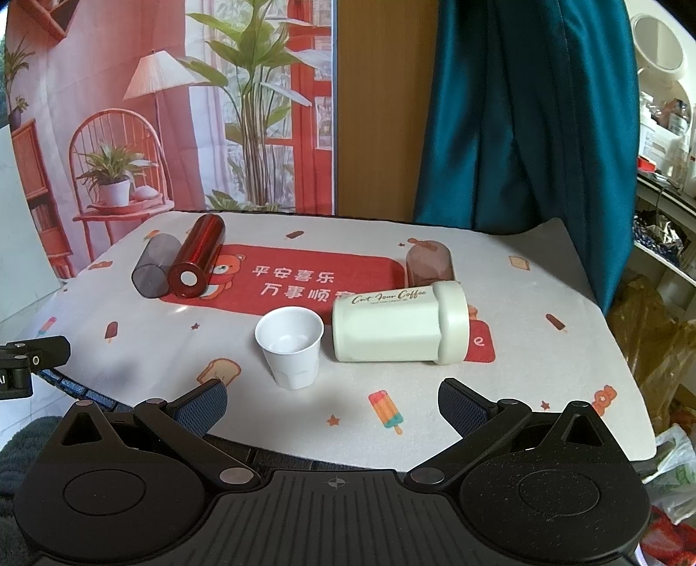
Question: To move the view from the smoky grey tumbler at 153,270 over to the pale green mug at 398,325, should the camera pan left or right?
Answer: right

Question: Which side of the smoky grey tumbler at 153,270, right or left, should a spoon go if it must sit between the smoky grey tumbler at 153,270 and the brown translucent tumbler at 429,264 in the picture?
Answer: right

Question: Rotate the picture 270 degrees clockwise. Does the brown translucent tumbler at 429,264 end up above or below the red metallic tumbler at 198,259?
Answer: above

